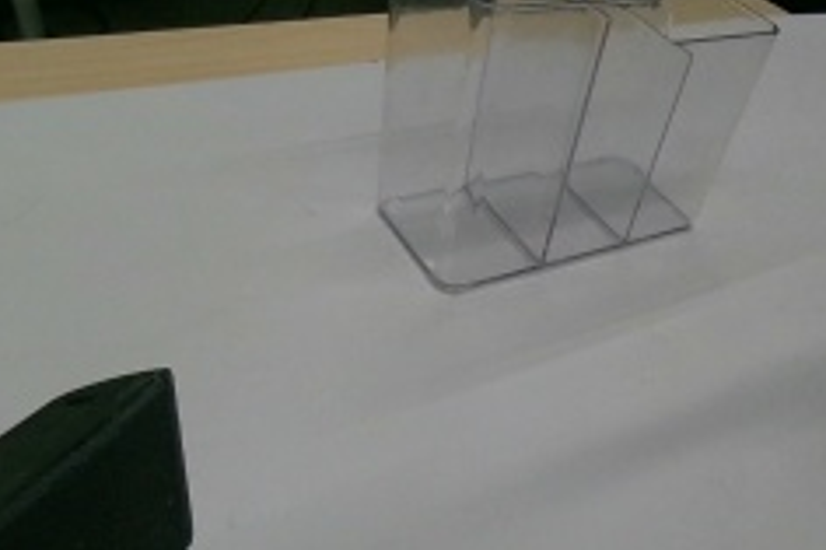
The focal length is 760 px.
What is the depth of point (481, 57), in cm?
21.2
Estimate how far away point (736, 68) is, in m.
0.27
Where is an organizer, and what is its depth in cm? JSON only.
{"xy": [572, 71], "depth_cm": 23.0}
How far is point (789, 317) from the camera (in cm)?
30.1
